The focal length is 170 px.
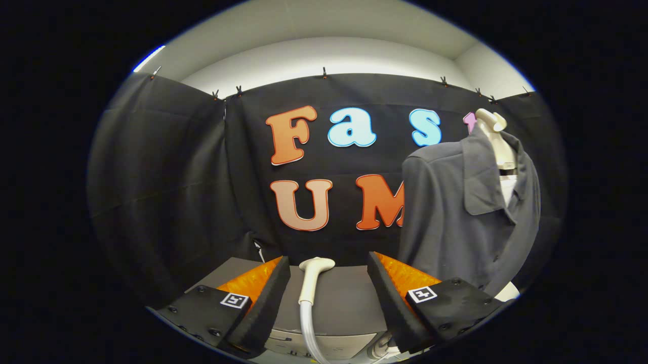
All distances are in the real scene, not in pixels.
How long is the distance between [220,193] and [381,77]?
4.265 ft

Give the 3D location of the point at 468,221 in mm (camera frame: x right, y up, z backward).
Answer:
(234, -62, -197)

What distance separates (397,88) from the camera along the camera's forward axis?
77.0 centimetres

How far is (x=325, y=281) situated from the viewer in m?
0.430

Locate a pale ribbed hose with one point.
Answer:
(307, 325)

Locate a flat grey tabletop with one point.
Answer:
(349,295)

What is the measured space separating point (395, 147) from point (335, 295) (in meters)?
0.829

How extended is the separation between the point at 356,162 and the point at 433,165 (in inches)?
25.54

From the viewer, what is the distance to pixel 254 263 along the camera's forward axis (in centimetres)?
53.4

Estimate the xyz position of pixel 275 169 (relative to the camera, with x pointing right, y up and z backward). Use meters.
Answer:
(-0.304, 0.127, -0.932)

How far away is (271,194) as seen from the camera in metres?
0.969

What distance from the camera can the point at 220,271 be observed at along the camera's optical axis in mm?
436

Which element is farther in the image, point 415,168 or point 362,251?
point 362,251

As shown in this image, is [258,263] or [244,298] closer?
[244,298]

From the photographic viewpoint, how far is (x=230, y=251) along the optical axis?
84.6cm

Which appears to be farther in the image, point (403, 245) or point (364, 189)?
point (364, 189)

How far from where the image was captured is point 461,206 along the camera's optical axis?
0.663 ft

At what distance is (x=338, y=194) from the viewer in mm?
898

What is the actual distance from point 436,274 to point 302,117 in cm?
98.0
